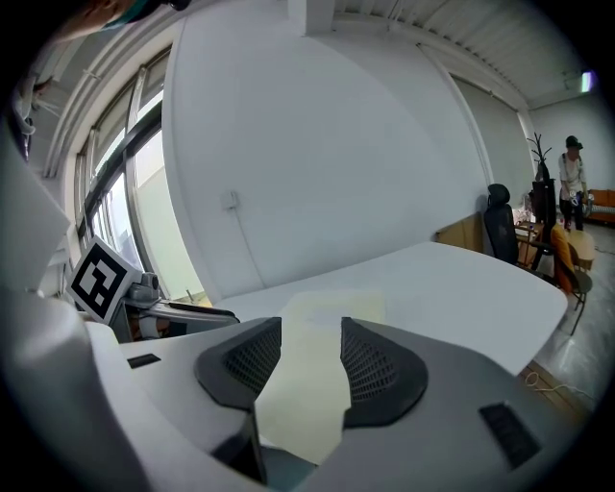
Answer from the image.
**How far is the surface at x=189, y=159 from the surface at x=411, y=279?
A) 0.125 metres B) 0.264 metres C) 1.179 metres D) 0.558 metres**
C) 1.179 metres

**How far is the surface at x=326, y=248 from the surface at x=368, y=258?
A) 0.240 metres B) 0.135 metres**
A) 0.240 metres

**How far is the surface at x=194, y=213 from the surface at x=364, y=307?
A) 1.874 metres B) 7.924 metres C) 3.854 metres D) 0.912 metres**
D) 0.912 metres

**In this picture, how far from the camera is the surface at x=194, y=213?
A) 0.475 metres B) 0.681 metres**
B) 0.681 metres

